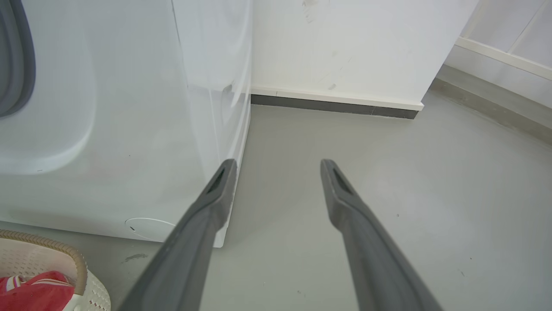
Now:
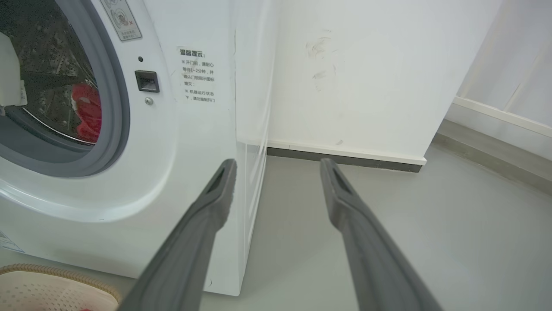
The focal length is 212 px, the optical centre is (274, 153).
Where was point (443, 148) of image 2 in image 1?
[440, 94]
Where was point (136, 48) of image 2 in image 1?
out of view
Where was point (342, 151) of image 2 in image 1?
[334, 97]
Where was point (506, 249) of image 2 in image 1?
[498, 194]
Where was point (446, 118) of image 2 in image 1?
[445, 63]
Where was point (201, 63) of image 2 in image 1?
out of view
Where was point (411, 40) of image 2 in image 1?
out of view
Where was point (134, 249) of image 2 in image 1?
[95, 205]
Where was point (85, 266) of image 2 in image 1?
[52, 227]
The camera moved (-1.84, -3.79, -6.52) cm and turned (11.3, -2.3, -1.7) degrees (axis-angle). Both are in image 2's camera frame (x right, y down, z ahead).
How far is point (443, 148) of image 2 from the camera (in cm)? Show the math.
Same point in image 1: (440, 94)
Lens distortion: small
Corrected for the turn = (440, 94) rotated by (-11.3, 2.3, 1.7) degrees = (449, 141)
Disparity in y = 141 - 148 = -7 px, too small to triangulate
Depth ≈ 114.2 cm
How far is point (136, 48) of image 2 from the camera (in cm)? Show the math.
Same point in image 1: out of view, so can't triangulate
Depth ≈ 20.7 cm
